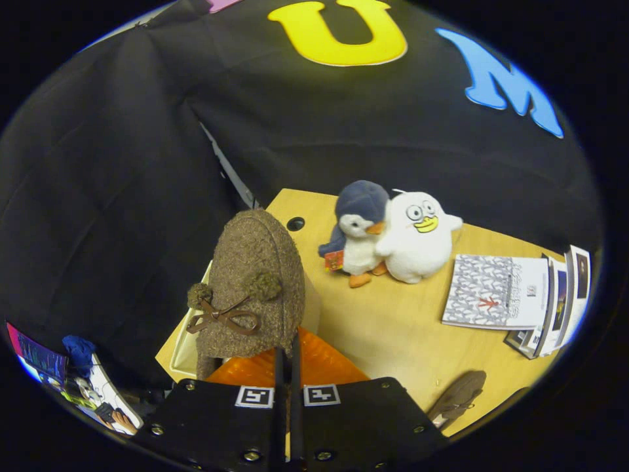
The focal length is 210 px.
### Is the point at column 419, row 351 farther from the camera than the point at column 170, row 192?
A. No B. Yes
A.

### What distance is there between the point at column 261, row 168 and the point at column 170, row 192?
A. 0.08 m B. 0.37 m C. 0.17 m D. 0.79 m
B.

### Work out how far the point at column 398, row 281 is from the camera's viewpoint.
A. 0.44 m B. 0.22 m C. 0.11 m D. 0.05 m
A.

### Work out how far the point at column 124, row 302 is from the camera's viewpoint.
A. 0.36 m B. 1.33 m C. 0.55 m D. 0.86 m
C.

### closer to camera: the point at column 312, row 228 or the point at column 170, row 250?
A. the point at column 312, row 228 B. the point at column 170, row 250
A.

### Please give distance of the point at column 170, row 250 from the point at column 398, row 281.
A. 3.02 m B. 1.56 m C. 5.84 m D. 0.80 m
D.

